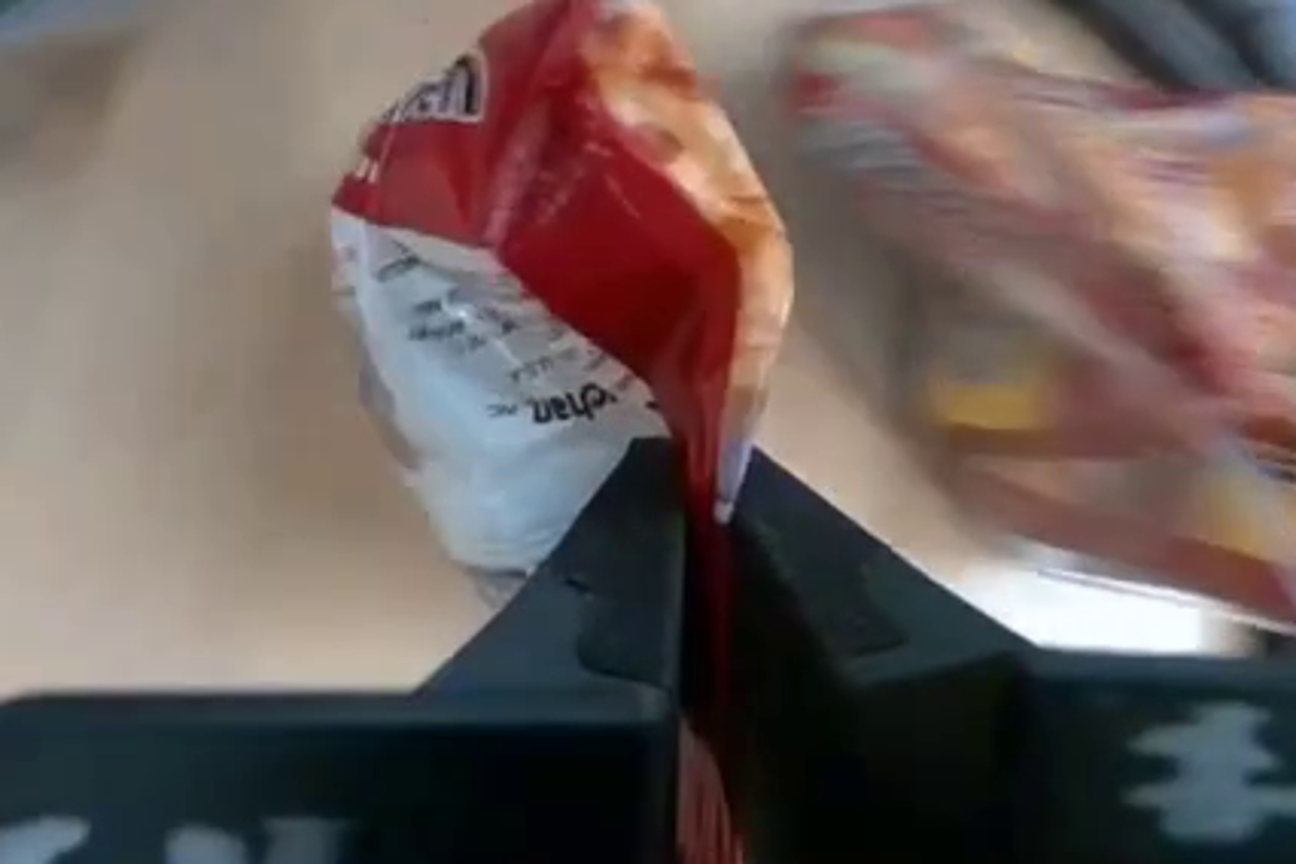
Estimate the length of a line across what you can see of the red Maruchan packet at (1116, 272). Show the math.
True span ≈ 14.2 cm
Edge pixels: (1059, 553), (1153, 97)
Span in the image = sqrt((1153 - 1059)^2 + (553 - 97)^2) = 466 px
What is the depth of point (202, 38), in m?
0.20
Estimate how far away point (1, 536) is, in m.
0.17
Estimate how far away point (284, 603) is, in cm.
19.9
